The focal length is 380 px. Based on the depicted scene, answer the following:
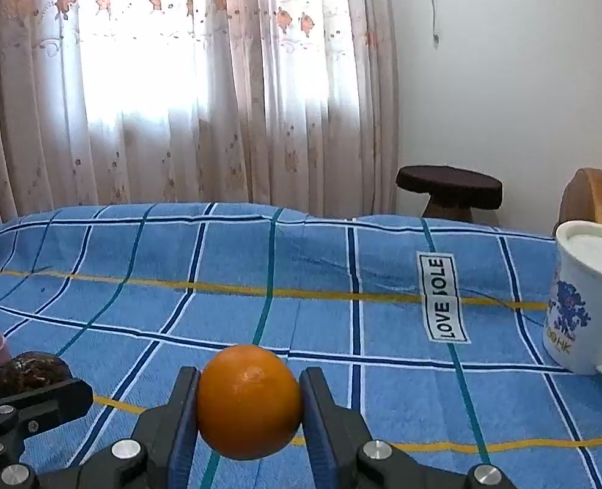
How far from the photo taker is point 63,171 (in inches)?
37.69

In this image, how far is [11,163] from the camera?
0.83 metres

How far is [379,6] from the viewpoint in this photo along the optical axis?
6.476ft

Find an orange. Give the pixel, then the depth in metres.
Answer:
(248, 401), 0.096 metres

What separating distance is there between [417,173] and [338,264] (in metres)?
1.76

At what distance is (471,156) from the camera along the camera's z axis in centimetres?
217.3

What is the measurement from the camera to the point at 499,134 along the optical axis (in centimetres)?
202.7

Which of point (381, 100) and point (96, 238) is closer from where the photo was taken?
point (96, 238)

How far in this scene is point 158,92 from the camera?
3.851ft

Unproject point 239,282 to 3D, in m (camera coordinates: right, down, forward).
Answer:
(-0.057, 0.035, 0.345)

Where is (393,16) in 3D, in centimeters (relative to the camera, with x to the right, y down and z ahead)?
(66.3, -152.6, 212.8)

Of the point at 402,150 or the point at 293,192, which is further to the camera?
the point at 402,150

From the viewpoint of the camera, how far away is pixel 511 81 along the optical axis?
6.147ft

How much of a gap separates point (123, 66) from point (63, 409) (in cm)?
123.4

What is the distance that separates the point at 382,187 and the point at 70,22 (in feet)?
6.42

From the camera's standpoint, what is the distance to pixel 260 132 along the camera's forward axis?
1513 mm

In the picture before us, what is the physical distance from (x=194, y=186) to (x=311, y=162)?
692 millimetres

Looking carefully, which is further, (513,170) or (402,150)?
(402,150)
